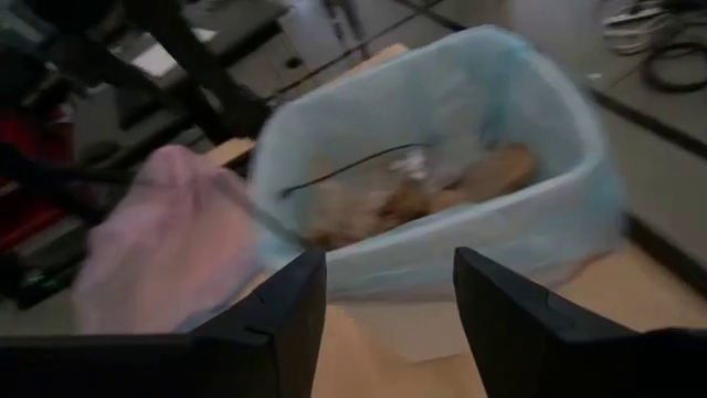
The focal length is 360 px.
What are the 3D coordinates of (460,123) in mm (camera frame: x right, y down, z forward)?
(100, -74, 346)

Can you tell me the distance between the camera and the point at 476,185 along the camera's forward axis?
318mm

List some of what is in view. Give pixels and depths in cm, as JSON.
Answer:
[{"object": "bag", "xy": [442, 188], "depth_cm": 33.4}]

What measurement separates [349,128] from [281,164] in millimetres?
80

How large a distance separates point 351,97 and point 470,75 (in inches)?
4.25

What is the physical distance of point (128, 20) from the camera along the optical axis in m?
0.265

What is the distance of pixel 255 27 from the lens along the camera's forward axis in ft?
3.440

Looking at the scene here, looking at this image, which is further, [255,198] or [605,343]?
[255,198]

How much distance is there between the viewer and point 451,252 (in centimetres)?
20.0

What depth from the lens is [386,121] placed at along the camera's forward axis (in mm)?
346

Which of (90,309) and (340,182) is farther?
(90,309)

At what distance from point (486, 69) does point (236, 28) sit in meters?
0.997

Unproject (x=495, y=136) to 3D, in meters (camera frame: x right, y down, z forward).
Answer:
(0.131, -0.059, 0.337)

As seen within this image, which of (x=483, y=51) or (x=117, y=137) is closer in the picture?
(x=483, y=51)

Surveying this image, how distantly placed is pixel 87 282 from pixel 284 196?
430 millimetres

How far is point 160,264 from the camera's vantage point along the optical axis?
1.928 ft

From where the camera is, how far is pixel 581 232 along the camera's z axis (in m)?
0.200

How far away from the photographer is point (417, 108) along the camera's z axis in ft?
1.117
